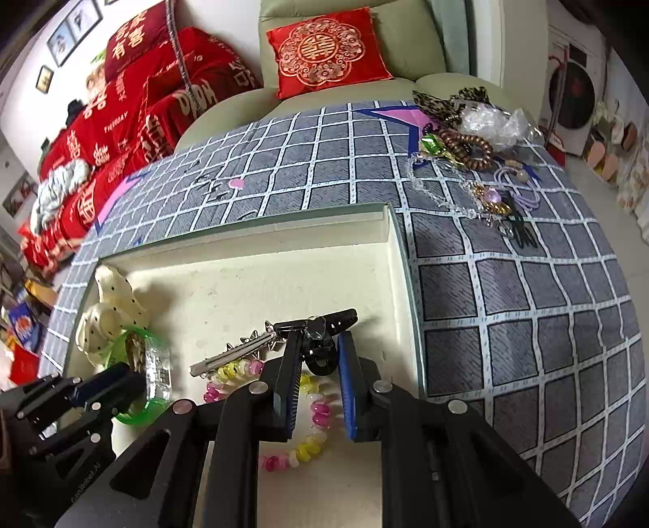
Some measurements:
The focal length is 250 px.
[request] Find which of the spot at column 405, row 304 and the spot at column 454, row 210 lies farther from the camera.
[reply] spot at column 454, row 210
[request] Depth reading at the spot at column 332, row 255 (cm)? Round it. Just the number.
[reply] 16
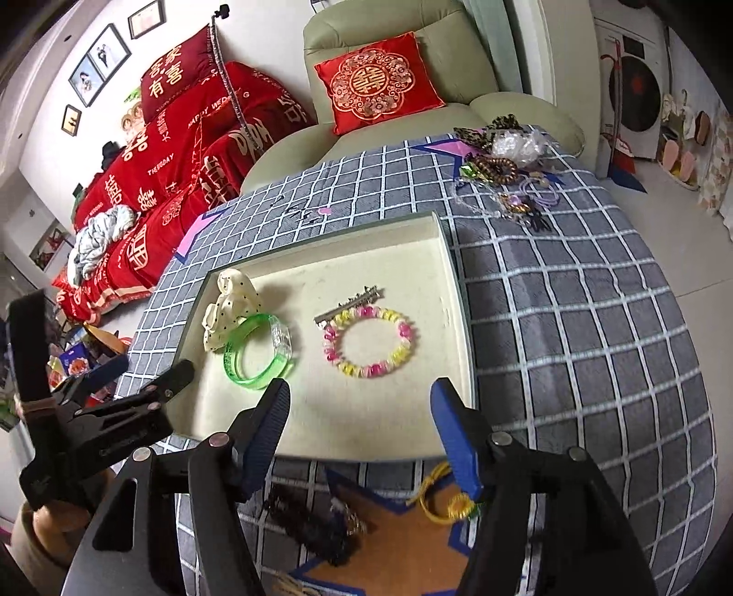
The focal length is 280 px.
[request] Find which of the spot at column 310, row 149 and the spot at column 172, row 204 lies farther from the camera.
[reply] spot at column 172, row 204
[request] Depth reading at the spot at column 353, row 347 (cm)? Round it. Just the number.
[reply] 23
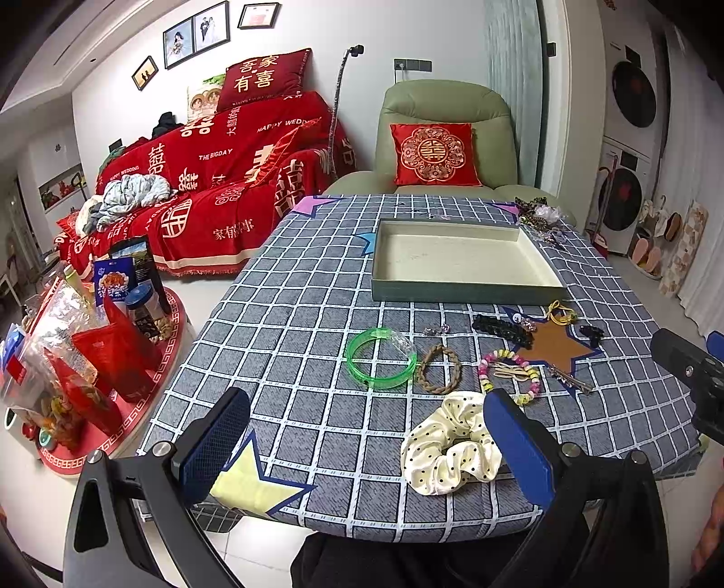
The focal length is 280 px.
[request] Find which of the spot at column 435, row 201 and the spot at column 194, row 414 lies farther from the camera.
[reply] spot at column 435, row 201
[request] Depth reading at the spot at column 596, row 231 (cm)? Round it. Just the number.
[reply] 129
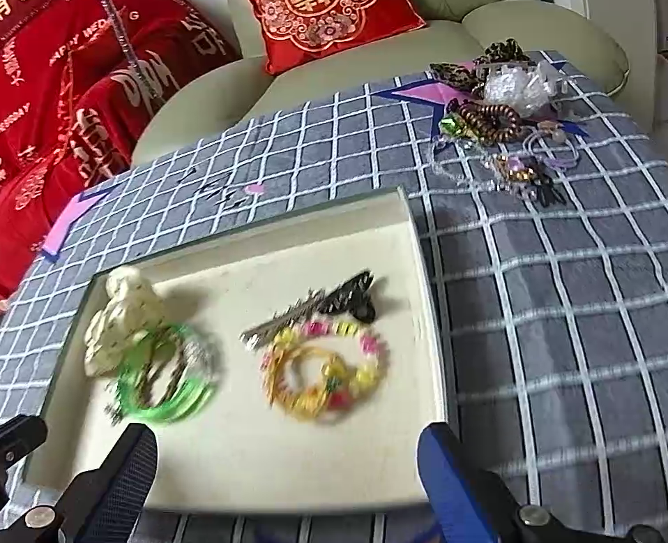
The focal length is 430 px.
[request] Find which of the spot at column 34, row 206 and the spot at column 188, row 298 lies farther from the camera.
[reply] spot at column 34, row 206
[request] Depth reading at the spot at column 453, row 505 (cm)? Round it. Just the number.
[reply] 9
